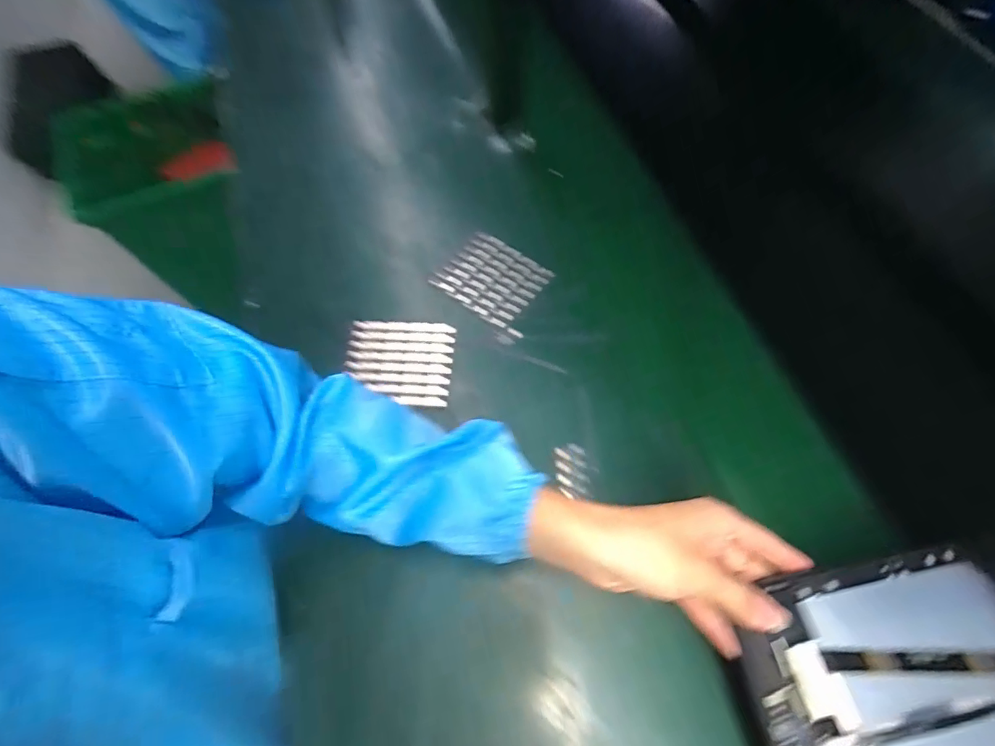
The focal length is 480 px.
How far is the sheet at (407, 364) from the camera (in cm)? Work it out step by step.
Endpoints: (344, 364), (453, 364)
True span ≈ 11.3 cm
Span in pixels = 453 − 344 = 109 px
Depth = focal length × true span / span in pixels = 480 × 11.3 / 109 = 49.8 cm
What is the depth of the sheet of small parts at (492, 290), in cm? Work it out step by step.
Endpoints: (429, 278), (519, 334)
True span ≈ 11.9 cm
Span in pixels = √((519 − 429)² + (334 − 278)²) = 106 px
Depth = focal length × true span / span in pixels = 480 × 11.9 / 106 = 53.9 cm
